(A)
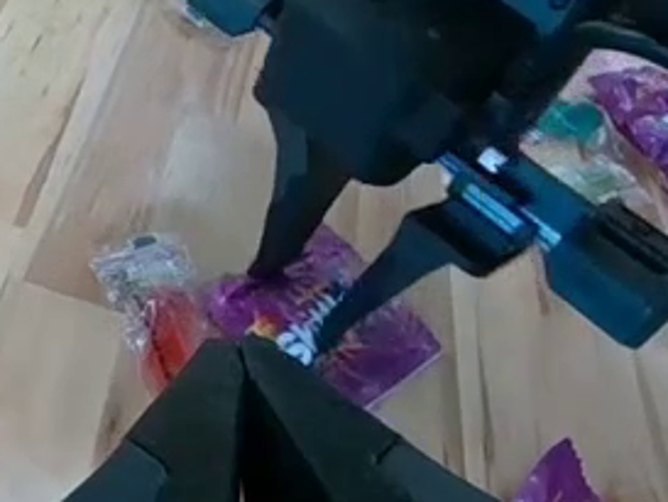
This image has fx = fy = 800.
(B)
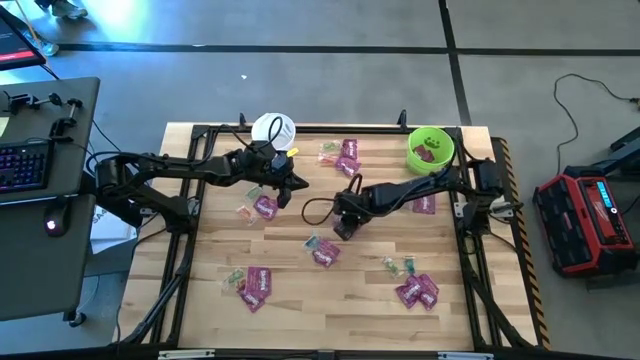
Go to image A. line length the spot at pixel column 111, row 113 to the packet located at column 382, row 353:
14.8 centimetres
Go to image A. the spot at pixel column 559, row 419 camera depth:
33.6 centimetres
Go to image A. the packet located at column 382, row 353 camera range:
31.0 centimetres
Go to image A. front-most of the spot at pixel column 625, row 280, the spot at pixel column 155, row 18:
the spot at pixel column 625, row 280
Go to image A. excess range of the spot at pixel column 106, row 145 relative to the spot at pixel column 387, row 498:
24.8 centimetres
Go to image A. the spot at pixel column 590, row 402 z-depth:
35.0 centimetres
